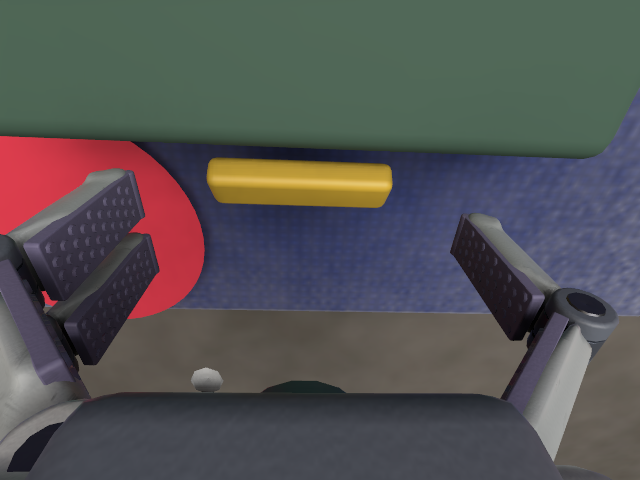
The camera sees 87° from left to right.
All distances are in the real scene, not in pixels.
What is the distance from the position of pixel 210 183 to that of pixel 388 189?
7.5 cm

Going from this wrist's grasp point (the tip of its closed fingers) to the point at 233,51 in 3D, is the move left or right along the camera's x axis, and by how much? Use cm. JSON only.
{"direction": "left", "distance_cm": 2.4}

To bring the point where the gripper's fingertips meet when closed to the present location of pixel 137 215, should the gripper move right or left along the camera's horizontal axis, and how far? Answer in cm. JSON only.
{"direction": "left", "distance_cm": 6.0}

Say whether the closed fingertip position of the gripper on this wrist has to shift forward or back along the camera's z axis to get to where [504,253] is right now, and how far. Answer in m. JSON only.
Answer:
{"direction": "back", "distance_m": 0.026}

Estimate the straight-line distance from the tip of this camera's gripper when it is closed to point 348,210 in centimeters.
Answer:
10.2

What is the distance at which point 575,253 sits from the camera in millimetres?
255

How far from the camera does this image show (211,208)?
22.7cm

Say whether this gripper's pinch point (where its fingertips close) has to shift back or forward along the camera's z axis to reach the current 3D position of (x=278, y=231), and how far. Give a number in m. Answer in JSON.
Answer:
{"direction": "forward", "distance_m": 0.105}

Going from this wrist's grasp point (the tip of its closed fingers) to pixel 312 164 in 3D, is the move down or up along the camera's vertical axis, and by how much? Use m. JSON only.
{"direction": "up", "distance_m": 0.028}

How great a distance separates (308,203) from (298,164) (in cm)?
2.0

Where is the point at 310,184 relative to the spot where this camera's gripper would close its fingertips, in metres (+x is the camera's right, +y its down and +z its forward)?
(0.002, -0.019, 0.009)

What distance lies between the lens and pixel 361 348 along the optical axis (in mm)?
324

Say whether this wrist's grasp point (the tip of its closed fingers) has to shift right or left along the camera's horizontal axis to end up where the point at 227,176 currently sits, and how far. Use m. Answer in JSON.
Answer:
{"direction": "left", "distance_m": 0.033}

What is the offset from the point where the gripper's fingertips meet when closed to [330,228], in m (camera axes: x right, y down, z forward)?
(0.013, -0.004, 0.105)

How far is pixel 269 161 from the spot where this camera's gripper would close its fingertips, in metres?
0.035

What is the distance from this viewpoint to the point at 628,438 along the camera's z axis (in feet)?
1.412

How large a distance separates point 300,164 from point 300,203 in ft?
0.064

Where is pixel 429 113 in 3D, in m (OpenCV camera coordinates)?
(0.041, -0.048, 0.127)

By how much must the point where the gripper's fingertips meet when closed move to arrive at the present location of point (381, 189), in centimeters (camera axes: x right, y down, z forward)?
(3.2, -1.7, 1.1)

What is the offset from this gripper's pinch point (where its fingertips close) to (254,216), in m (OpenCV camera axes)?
(-0.039, -0.012, 0.098)
